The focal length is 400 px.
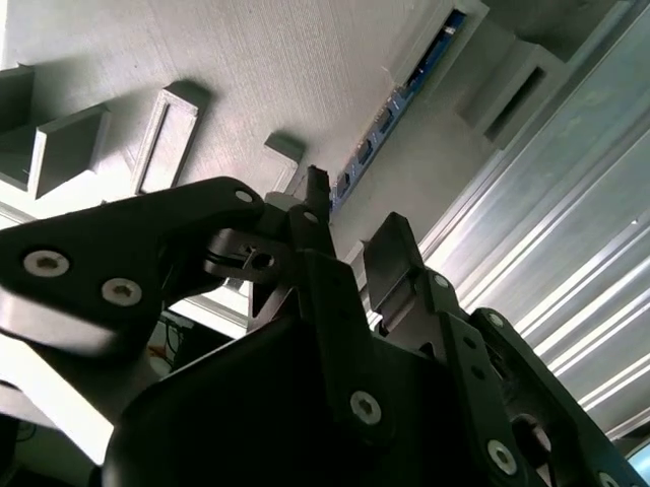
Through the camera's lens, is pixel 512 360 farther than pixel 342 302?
Yes

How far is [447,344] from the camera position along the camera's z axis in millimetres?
93

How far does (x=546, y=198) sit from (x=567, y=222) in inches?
0.72

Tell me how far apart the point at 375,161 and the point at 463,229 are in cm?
6.0

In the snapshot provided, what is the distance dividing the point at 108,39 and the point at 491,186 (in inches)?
7.09

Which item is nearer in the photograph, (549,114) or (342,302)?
(342,302)

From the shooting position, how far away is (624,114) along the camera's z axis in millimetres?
170

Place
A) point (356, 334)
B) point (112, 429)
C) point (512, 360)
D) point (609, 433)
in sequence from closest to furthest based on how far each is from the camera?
point (112, 429) < point (356, 334) < point (512, 360) < point (609, 433)

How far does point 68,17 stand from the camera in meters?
0.162

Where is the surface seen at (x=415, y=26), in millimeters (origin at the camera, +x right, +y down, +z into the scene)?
(34, -80, 149)

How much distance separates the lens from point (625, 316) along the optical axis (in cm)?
22.4

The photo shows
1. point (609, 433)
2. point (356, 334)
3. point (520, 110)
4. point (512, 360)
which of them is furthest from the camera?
point (609, 433)

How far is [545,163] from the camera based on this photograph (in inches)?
7.23

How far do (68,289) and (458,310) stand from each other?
0.099 m

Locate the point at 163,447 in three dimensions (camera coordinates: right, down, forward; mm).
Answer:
(-22, 28, 53)

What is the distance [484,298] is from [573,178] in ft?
0.254

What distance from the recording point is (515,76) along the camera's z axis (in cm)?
14.0

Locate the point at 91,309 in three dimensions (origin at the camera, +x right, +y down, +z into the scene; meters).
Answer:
(-0.037, 0.011, 0.064)

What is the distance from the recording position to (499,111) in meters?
0.145

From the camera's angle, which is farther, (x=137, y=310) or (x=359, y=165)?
(x=359, y=165)

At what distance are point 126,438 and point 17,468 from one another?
2.357 metres

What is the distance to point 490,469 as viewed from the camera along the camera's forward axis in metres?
0.064

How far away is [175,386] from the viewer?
6.2cm
